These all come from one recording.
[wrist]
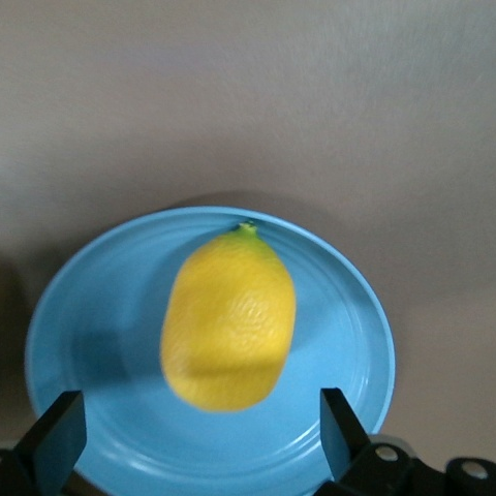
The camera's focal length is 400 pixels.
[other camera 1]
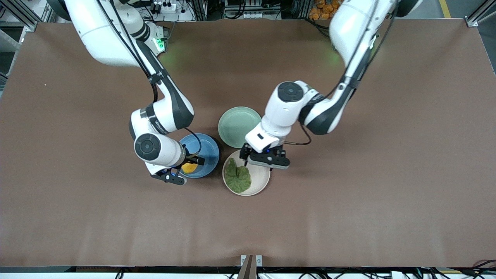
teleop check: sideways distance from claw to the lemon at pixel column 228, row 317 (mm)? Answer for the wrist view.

right: 10

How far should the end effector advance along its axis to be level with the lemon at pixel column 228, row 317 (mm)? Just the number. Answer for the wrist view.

5

